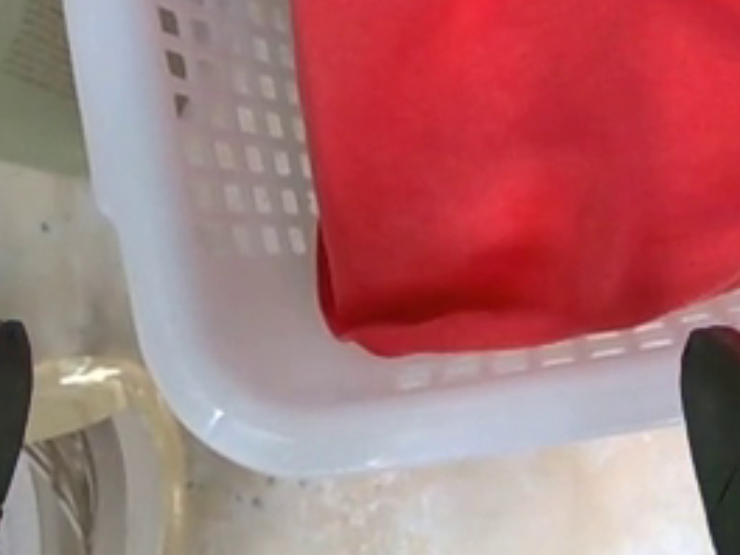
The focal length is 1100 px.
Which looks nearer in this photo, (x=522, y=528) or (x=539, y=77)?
(x=539, y=77)

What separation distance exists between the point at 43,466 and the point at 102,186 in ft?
0.215

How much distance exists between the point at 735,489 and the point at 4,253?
278mm

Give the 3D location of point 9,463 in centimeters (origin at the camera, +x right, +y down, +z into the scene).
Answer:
(-4.8, 2.5, 15.0)

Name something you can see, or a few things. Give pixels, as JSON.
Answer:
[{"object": "clear bottle", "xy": [63, 517]}]

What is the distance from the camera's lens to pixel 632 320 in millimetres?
231

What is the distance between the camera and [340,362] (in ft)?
0.827

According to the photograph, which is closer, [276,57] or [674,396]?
[674,396]

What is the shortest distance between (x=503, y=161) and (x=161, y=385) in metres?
0.087

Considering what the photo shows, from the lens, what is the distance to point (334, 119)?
261mm

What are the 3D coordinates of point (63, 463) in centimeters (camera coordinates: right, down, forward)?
(-7.2, 4.3, 26.1)

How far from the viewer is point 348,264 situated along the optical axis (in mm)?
264

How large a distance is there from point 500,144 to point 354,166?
3.7 centimetres

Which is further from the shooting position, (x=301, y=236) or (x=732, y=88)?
(x=301, y=236)

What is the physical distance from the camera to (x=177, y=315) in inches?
9.13

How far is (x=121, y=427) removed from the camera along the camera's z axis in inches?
11.84

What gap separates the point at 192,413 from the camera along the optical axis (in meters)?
0.230

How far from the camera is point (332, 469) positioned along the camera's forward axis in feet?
0.737
